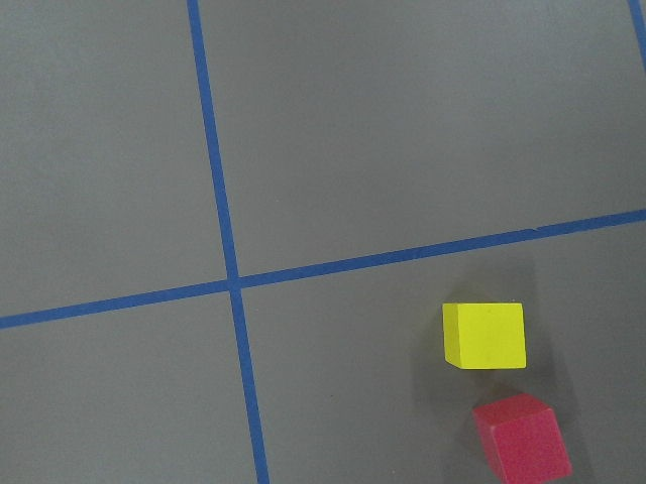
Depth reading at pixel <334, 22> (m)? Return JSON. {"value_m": 0.431}
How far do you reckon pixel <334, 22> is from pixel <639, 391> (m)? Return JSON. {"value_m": 0.422}
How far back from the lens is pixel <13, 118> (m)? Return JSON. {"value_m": 0.430}
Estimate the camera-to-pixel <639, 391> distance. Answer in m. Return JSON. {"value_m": 0.399}
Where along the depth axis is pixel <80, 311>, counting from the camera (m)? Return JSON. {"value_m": 0.415}
